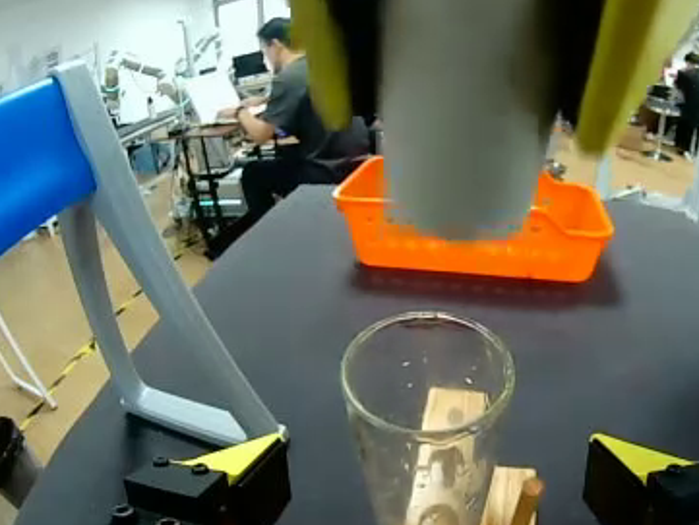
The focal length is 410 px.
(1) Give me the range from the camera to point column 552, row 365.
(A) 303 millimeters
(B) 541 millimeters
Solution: A
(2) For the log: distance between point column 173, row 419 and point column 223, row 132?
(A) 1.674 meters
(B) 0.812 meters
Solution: A
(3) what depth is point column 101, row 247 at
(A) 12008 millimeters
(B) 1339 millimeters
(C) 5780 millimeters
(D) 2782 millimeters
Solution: D
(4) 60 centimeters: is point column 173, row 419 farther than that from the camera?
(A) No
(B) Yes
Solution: A
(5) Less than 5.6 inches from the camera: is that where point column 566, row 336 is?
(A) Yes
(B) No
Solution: B
